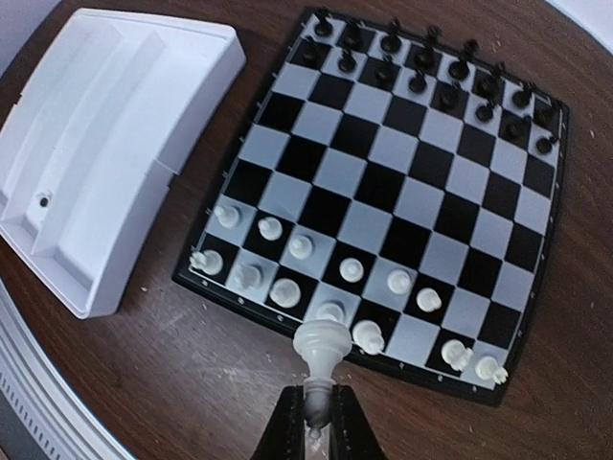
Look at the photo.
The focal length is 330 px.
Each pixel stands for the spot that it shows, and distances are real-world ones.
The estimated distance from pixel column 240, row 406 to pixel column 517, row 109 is 34.6 centimetres.
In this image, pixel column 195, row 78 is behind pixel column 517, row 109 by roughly 4.5 centimetres.
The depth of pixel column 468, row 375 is 20.7 centimetres.
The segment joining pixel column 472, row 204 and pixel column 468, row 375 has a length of 12.9 centimetres.
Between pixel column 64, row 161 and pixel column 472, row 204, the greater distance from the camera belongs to pixel column 64, row 161.
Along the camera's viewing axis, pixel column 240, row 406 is 23.4 centimetres out.
